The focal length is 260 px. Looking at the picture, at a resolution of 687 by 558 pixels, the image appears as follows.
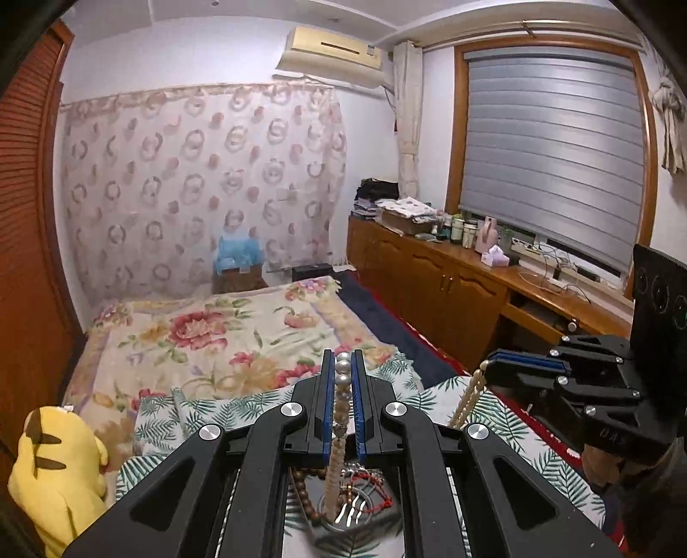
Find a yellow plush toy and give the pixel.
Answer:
(55, 468)

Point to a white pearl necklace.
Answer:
[341, 377]

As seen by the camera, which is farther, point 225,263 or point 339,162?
point 339,162

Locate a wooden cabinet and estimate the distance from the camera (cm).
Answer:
(455, 292), 145.4 cm

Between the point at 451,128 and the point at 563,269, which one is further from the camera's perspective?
the point at 451,128

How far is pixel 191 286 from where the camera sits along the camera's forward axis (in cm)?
180.8

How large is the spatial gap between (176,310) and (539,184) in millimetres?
2189

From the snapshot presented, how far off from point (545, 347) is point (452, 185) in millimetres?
1323

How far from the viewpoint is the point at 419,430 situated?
0.069 metres

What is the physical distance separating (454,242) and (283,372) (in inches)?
57.01

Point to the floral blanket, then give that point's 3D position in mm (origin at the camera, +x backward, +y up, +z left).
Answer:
[206, 334], at (-994, -178, 574)

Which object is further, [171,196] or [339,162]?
[339,162]

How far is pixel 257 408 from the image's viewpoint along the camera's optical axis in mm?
689

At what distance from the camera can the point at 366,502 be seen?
259 millimetres

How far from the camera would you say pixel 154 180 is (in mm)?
1366

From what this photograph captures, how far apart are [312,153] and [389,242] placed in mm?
930

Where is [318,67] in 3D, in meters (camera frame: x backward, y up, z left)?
(-1.467, 1.721, 0.190)

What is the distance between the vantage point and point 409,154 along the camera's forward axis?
190.9cm

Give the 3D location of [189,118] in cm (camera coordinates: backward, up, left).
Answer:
(-130.9, 120.6, 106.5)

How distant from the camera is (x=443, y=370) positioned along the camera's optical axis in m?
0.903

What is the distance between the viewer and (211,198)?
1.659m
